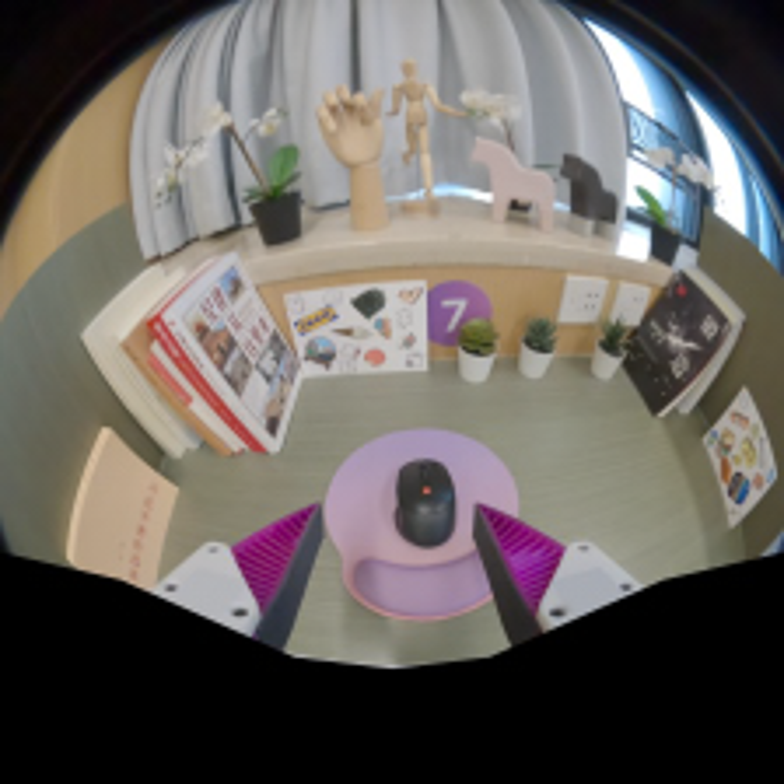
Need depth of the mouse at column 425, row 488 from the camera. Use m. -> 0.311 meters.
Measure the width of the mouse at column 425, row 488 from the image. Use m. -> 0.054 meters.
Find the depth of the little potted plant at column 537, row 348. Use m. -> 0.444 meters.
